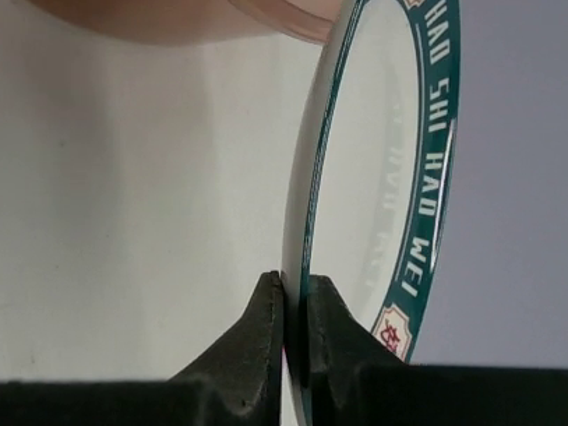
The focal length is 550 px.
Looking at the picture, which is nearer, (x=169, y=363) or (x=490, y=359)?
(x=169, y=363)

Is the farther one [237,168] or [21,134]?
[237,168]

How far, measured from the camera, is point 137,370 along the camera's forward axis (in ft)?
1.28

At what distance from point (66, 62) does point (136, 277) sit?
0.15 m

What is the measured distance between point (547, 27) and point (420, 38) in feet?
1.77

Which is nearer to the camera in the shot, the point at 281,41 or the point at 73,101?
the point at 73,101

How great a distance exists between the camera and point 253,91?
526 millimetres

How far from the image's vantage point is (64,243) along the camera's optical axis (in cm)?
34.3

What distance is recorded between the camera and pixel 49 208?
335 millimetres

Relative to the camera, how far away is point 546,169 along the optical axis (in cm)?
69.8

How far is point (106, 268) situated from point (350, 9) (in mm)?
280

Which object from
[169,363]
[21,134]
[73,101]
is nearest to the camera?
[21,134]

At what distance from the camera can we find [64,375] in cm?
34.1

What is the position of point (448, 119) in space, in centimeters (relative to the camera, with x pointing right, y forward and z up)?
(8.1, 26.7, 4.6)

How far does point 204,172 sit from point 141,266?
10.0cm

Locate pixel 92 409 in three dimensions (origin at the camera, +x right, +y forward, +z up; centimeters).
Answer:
(-1.2, 3.4, -1.2)

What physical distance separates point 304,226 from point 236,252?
372 millimetres

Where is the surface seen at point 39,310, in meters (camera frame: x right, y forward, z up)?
(-0.144, 0.327, -0.057)

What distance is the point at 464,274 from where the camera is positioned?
77.8cm

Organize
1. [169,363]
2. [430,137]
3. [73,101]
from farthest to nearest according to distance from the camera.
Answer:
[169,363] > [73,101] > [430,137]

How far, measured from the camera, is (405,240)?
0.880ft

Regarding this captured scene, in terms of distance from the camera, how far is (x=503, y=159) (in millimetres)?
722

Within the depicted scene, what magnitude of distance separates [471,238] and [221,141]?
437mm
